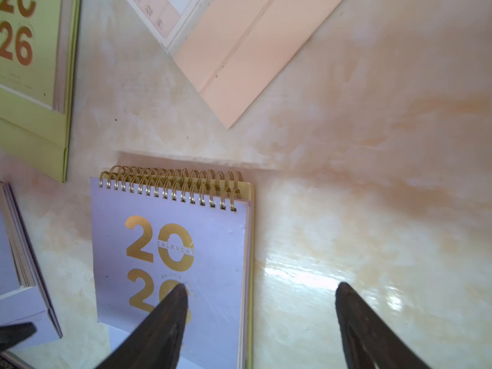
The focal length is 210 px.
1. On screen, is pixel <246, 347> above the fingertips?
no
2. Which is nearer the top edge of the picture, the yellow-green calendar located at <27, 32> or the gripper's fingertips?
the yellow-green calendar located at <27, 32>
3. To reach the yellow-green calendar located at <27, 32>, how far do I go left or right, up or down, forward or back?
left by 9.6 in / up by 4.7 in / forward by 7.6 in
